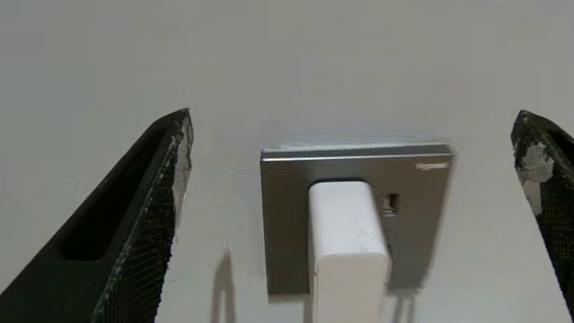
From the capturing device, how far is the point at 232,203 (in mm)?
223

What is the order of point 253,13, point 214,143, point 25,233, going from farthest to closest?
point 25,233 > point 214,143 > point 253,13

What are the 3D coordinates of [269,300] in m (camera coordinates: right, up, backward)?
(-0.009, -0.077, -0.260)

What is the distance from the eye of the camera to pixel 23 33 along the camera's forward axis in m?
0.180

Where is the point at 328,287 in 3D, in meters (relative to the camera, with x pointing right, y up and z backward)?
(0.018, -0.052, -0.190)

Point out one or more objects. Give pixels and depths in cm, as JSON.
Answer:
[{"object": "grey wall socket", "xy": [286, 222], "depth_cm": 22.1}, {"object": "adapter", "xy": [348, 258], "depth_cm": 18.0}]

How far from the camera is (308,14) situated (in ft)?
0.571

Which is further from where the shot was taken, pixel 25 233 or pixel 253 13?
pixel 25 233

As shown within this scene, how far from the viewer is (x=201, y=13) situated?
17.5 centimetres

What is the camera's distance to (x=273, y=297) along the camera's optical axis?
0.849ft

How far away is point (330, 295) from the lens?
0.194 meters

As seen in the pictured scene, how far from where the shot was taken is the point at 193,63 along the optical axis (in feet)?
0.607

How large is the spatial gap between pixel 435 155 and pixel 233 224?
4.05 inches

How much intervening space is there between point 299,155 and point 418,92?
0.058 m

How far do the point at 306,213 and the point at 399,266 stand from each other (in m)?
0.062

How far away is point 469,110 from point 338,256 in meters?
0.086

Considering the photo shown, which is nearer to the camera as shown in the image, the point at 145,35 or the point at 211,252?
the point at 145,35

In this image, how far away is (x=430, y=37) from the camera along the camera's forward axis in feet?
0.586
